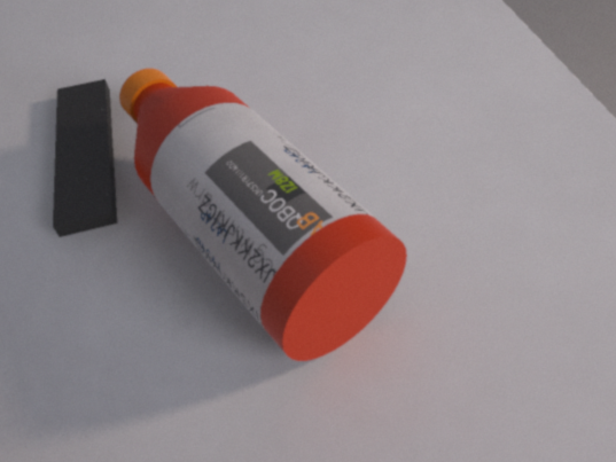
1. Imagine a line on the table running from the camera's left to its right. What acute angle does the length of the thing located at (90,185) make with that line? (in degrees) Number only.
76
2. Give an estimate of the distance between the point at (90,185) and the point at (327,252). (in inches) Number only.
7
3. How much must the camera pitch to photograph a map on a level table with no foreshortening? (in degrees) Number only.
38
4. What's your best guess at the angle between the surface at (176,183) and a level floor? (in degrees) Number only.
54
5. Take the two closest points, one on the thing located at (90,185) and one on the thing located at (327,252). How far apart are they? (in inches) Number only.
1
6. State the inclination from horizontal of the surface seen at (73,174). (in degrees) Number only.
0
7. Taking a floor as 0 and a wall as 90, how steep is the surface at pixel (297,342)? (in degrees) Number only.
90
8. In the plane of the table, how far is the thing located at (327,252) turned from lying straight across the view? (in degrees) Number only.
53
